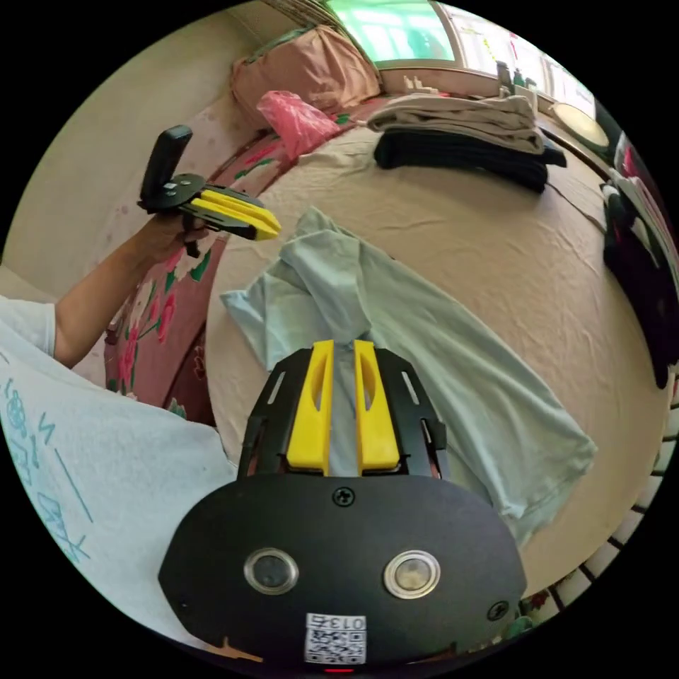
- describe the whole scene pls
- A person is using two black handheld grippers with yellow jaws over a bed or similar surface covered with a beige sheet. A light blue garment lies in the middle, with stacks of folded clothes near the window and more dark fabric on the right. A pink bag and a large pinkish bundle sit at the back left.
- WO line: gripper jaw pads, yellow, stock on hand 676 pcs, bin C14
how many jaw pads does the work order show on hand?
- The work order shows 676 pcs on hand.
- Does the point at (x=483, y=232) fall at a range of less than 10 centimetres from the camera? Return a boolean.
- false
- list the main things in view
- Two black and yellow grippers, a light blue garment, folded clothes, a beige sheet, a pink plastic bag, a pinkish bundle, a window and a person's arm.
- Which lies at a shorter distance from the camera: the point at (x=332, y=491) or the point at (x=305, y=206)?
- The point at (x=332, y=491) is in front.
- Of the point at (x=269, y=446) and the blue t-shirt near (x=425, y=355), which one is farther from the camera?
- The blue t-shirt near (x=425, y=355) is further away.
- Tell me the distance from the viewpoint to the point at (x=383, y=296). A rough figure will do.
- It's roughly 26 centimetres from the lens.
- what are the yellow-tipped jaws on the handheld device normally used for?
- gripping and picking things up
